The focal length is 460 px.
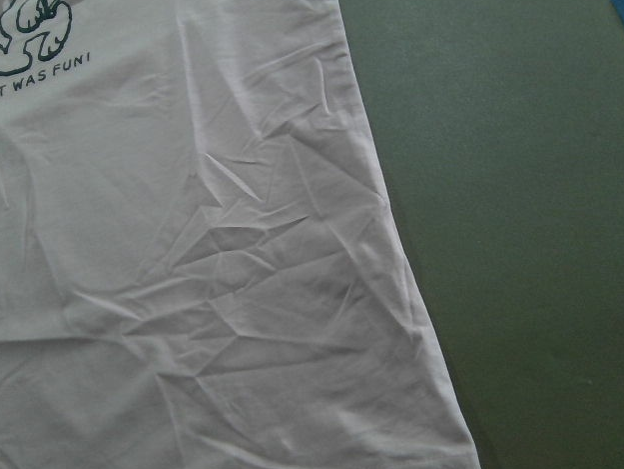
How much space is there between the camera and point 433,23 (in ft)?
0.948

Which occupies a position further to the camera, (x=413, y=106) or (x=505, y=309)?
(x=413, y=106)

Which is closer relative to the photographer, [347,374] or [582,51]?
[347,374]

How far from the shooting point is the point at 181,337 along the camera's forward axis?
26.3cm

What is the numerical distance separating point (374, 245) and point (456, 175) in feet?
0.197

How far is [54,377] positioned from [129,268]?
0.248ft

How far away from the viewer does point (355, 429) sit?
0.227 metres

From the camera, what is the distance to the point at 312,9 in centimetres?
31.3

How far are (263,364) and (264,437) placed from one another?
0.118ft

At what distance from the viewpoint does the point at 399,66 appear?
285 millimetres

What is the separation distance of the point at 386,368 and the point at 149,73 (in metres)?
0.256

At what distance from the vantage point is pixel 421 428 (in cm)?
22.0

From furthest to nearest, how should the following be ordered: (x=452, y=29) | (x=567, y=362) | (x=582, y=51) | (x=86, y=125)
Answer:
(x=86, y=125)
(x=452, y=29)
(x=582, y=51)
(x=567, y=362)

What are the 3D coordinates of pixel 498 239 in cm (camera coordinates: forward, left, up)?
(24.0, -9.7, -0.3)

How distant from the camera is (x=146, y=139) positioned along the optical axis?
0.311 m

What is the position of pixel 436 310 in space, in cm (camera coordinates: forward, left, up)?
(23.7, -6.4, -3.9)

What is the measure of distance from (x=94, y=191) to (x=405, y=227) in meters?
0.205

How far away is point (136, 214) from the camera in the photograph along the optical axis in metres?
0.295

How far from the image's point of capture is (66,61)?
13.82 inches

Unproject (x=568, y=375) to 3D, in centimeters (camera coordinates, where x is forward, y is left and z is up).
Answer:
(21.4, -12.0, -6.6)

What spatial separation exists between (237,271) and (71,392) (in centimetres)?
11.8

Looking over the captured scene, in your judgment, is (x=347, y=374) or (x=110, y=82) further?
(x=110, y=82)

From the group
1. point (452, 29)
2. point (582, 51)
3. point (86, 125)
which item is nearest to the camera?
point (582, 51)
